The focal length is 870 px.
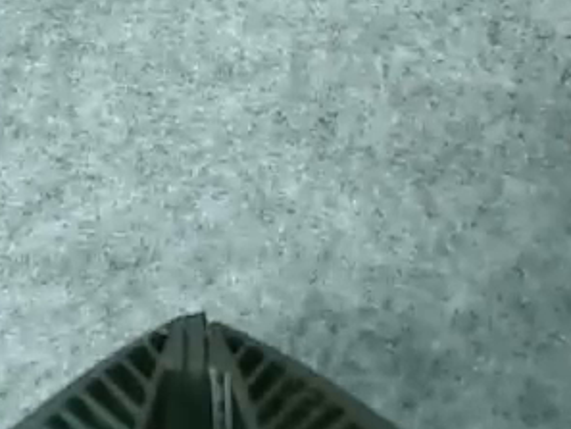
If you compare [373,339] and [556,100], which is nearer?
[373,339]

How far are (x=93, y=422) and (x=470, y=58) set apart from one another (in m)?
0.130

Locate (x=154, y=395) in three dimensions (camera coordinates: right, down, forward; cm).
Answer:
(-1.6, 2.2, 10.8)

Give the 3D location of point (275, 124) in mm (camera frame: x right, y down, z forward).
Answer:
(-2, -20, 191)

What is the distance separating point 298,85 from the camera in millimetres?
194

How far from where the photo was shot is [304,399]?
0.352ft

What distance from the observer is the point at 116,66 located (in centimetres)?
19.4

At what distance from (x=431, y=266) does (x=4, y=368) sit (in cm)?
8.8

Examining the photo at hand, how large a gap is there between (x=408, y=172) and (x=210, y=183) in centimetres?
4.3

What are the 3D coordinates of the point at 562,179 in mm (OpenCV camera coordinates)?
(59, -7, 188)

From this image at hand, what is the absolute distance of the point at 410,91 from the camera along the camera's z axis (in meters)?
0.194

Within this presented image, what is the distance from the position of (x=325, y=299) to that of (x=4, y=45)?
0.093 metres

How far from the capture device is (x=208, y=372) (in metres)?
0.114

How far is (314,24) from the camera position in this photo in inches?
7.89

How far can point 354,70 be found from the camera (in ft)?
0.643

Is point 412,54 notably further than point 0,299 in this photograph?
Yes

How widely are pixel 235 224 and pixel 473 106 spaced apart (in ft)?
0.196

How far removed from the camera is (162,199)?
0.183 m

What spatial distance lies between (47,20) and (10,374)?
0.082m

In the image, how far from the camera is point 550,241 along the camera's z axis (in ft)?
0.599
